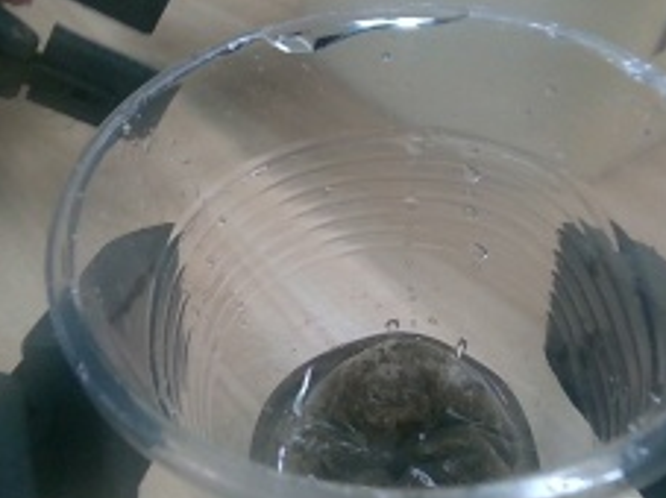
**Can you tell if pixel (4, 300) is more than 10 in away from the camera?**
No

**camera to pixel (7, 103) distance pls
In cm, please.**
About 27 cm

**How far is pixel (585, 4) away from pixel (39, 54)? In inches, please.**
About 6 in

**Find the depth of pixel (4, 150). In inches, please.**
About 10 in

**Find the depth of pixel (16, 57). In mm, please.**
About 168 mm

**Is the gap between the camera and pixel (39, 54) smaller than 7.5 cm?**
No

